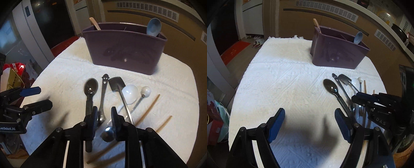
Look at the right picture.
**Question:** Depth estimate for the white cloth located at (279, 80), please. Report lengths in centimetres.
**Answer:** about 19.2 cm

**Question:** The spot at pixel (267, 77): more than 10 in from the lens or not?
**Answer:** no

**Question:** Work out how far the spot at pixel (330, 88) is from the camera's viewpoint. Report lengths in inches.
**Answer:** about 8.1 in

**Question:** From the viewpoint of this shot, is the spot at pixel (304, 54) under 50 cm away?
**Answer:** yes

